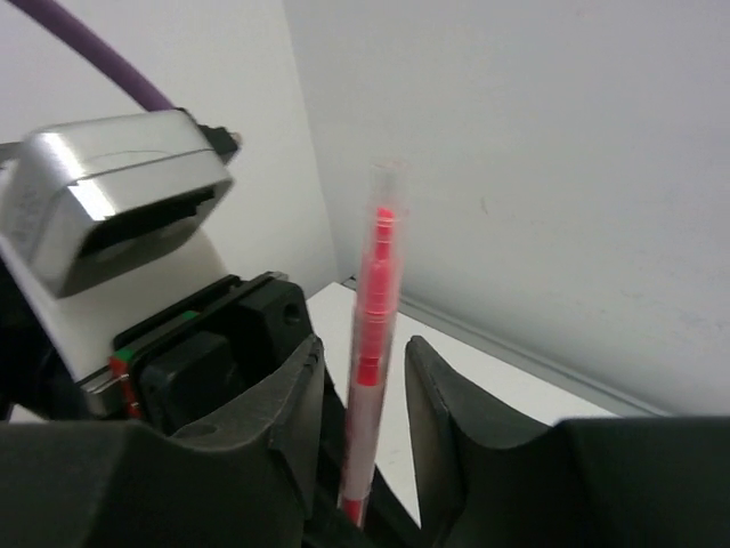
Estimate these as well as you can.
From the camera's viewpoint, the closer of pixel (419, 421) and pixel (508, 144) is pixel (419, 421).
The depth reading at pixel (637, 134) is 47cm.
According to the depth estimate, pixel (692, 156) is 45cm from the camera.
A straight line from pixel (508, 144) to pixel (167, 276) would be 53cm long.
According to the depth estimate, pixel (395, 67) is 65cm from the camera.
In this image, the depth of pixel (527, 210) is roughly 61cm.
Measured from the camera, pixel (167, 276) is 14cm away.
